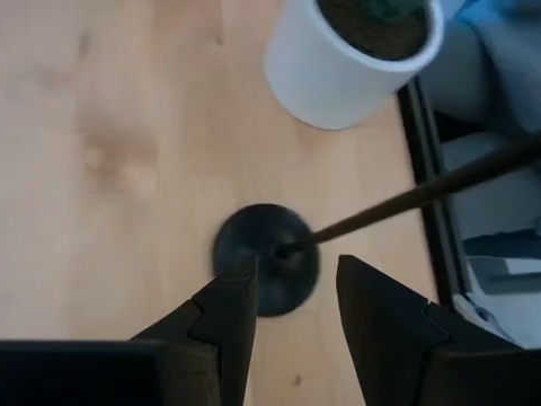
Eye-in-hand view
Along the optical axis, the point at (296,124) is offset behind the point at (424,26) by 1.6 inches.
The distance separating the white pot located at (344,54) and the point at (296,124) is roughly 2.9 inches.
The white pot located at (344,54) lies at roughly 8.1 inches from the camera.
